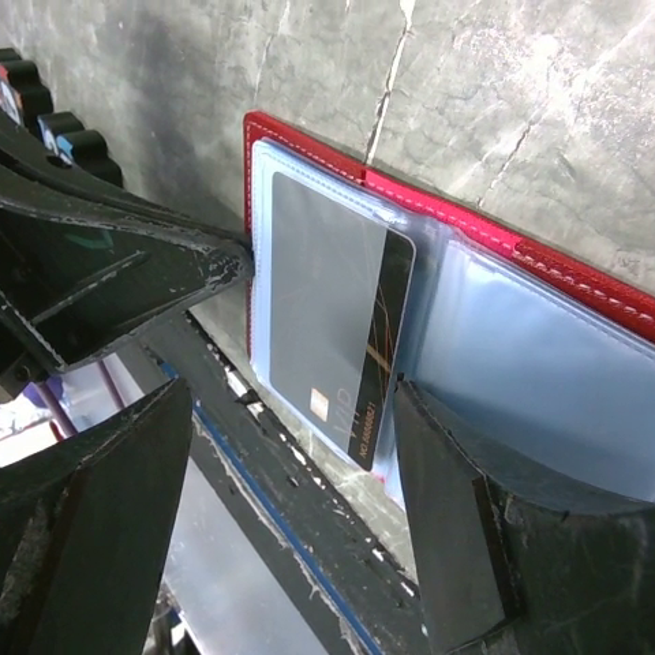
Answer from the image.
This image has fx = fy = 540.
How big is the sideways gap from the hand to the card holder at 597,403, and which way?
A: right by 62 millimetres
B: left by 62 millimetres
A: right by 62 millimetres
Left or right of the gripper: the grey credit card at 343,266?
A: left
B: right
B: right
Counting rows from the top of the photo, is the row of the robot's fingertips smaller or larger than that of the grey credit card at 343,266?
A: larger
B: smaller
A: larger
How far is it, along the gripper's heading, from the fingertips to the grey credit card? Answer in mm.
27 millimetres.
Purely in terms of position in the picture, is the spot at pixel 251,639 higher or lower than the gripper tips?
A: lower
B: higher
A: lower
